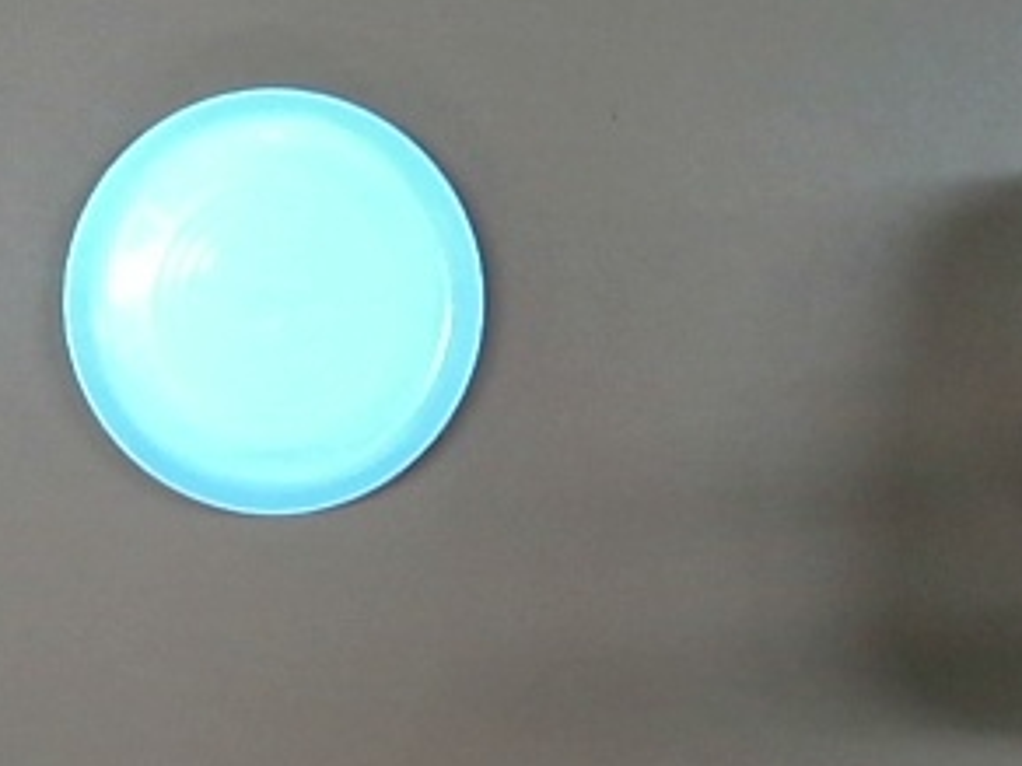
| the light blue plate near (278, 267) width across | 0.184 m. |
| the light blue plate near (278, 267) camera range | 0.604 m. |
